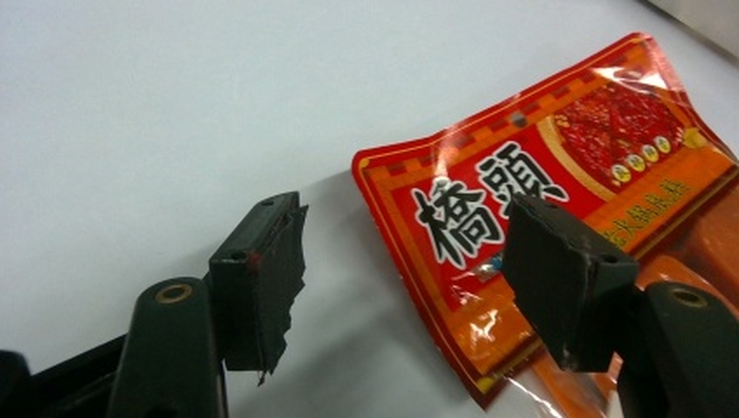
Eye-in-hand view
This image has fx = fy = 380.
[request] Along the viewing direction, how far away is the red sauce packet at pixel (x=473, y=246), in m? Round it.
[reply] 0.13 m.
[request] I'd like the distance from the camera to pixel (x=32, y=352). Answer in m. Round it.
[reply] 0.11 m.
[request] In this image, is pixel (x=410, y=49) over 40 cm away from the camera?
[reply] No.
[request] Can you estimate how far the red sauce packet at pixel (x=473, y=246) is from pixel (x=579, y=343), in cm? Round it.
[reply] 6 cm.
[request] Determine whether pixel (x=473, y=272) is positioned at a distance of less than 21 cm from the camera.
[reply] Yes.
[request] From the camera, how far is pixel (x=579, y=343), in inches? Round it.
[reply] 3 in.
